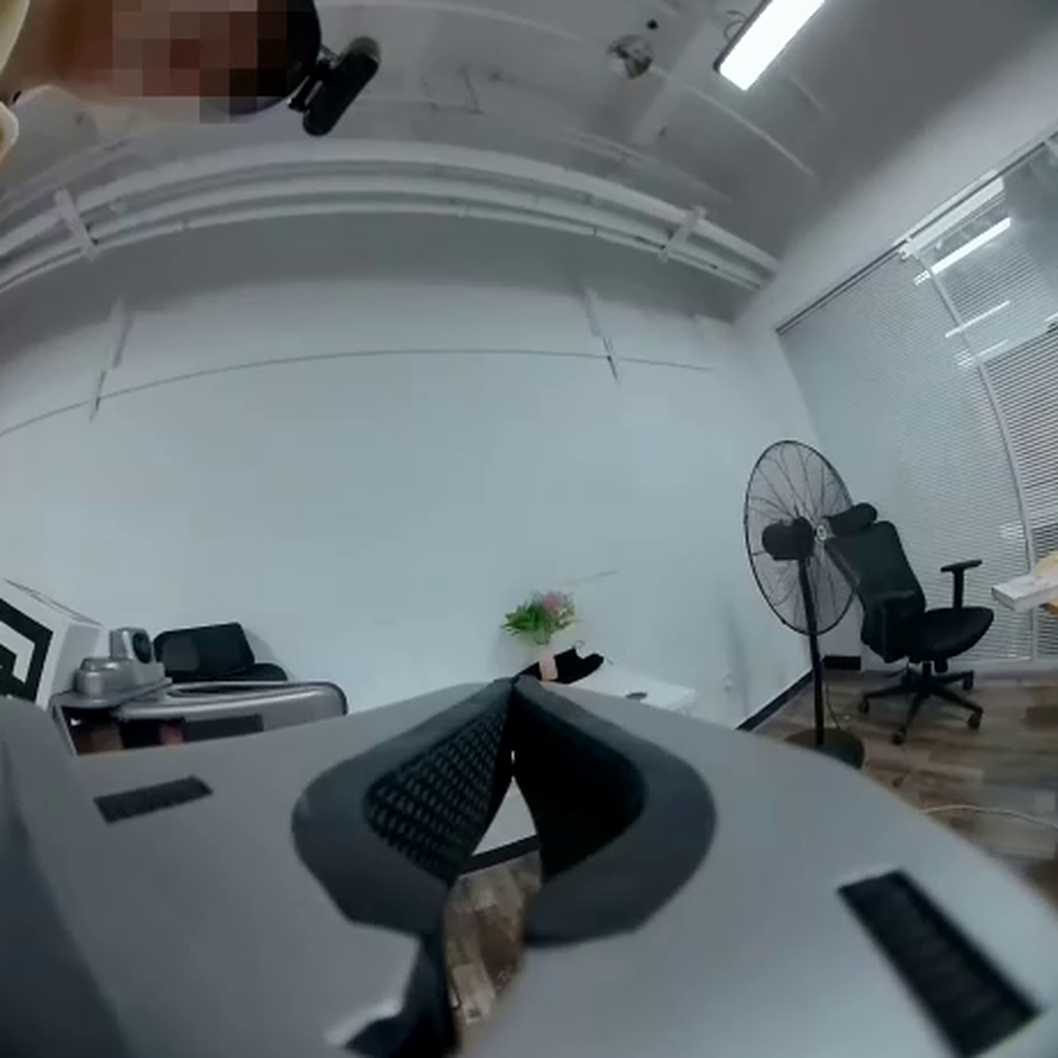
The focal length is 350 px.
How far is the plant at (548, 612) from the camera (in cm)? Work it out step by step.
Physical span ≈ 21.9 cm
Edges: (517, 635), (570, 598)
Span in the image = sqrt((570 - 517)^2 + (635 - 598)^2) = 65 px
Depth = focal length * physical span / span in the image = 350 * 21.9 / 65 = 117.9 cm
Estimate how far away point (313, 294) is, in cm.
125.6
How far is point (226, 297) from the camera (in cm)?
111.6
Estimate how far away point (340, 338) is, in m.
1.258
